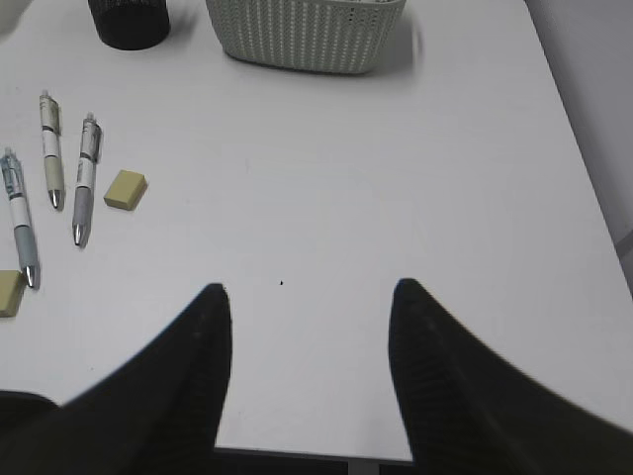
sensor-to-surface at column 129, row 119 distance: 0.447 m.
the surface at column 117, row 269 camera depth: 0.358 m.
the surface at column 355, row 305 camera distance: 0.353 m.
